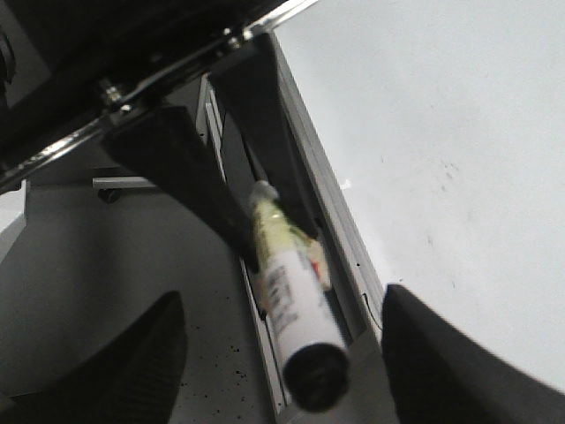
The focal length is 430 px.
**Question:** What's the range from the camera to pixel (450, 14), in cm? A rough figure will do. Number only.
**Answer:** 41

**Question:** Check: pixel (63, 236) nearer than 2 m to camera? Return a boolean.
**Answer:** True

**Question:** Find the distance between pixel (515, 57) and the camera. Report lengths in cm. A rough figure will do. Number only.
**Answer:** 36

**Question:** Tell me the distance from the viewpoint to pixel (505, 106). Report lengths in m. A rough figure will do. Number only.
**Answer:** 0.35

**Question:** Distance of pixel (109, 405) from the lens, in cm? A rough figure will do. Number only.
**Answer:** 7

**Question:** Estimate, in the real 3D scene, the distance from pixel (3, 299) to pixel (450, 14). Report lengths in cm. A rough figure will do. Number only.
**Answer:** 129

